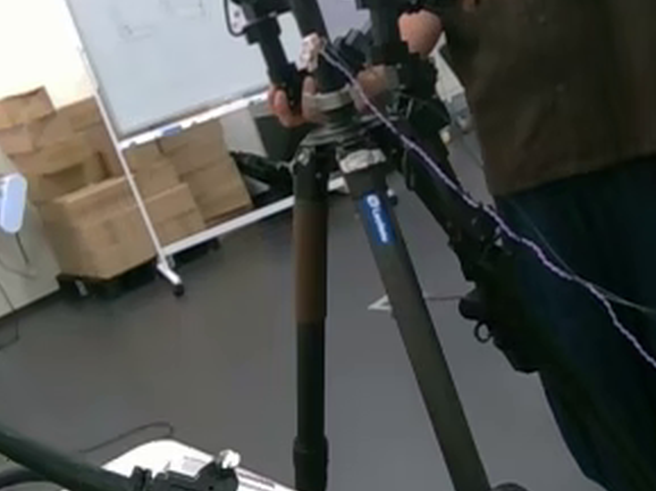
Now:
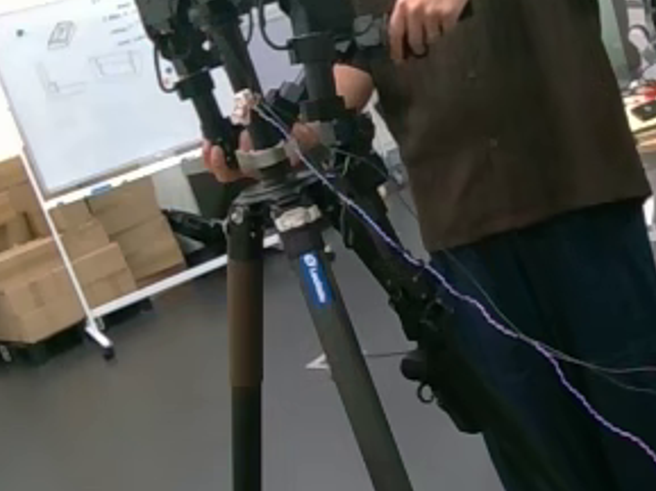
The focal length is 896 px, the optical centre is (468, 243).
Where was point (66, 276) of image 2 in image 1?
[139, 214]
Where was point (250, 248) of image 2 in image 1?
[316, 189]
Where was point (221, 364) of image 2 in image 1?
[286, 303]
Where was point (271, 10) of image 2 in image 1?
out of view
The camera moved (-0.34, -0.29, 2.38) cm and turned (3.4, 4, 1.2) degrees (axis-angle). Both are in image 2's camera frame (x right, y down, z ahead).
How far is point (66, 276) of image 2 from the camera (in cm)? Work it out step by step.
In image 1: (139, 214)
Lens distortion: small
Corrected for the turn = (139, 214) rotated by (-3.4, -4, -1.2) degrees = (66, 275)
Parallax in y = 275 − 276 = -1 px, too small to triangulate
Depth ≈ 435.8 cm
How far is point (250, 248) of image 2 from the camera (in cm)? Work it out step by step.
In image 1: (316, 189)
Lens distortion: small
Corrected for the turn = (316, 189) rotated by (-3.4, -4, -1.2) degrees = (251, 246)
Parallax in y = 246 − 248 = -2 px, too small to triangulate
Depth ≈ 107.7 cm
